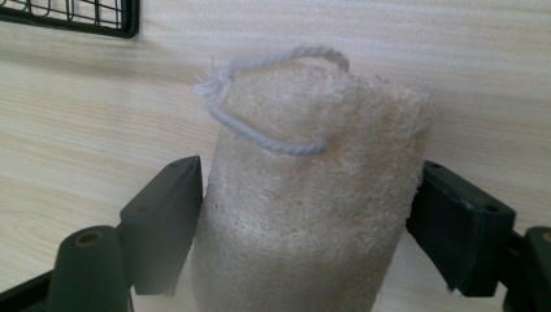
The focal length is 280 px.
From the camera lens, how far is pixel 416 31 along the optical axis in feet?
0.345

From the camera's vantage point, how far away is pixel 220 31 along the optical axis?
4.79 inches

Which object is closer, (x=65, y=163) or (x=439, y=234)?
(x=439, y=234)

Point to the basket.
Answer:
[78,16]

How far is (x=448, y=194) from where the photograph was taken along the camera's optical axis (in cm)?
7.3

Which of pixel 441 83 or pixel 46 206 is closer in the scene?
pixel 441 83

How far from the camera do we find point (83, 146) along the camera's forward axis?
15.5 cm

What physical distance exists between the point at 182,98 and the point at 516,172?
145 mm

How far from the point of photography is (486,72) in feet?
0.340

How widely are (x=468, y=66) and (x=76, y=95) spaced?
182mm

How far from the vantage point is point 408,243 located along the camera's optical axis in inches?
5.01

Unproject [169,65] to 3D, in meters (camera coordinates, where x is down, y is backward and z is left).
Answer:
(-0.042, -0.131, 0.049)

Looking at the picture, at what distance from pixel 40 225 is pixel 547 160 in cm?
26.8

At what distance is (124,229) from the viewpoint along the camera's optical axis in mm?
66

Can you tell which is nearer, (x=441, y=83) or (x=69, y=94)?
(x=441, y=83)

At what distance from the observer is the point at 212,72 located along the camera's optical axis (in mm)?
127

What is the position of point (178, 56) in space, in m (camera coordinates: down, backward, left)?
(-0.045, -0.129, 0.044)

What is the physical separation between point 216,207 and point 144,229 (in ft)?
0.056
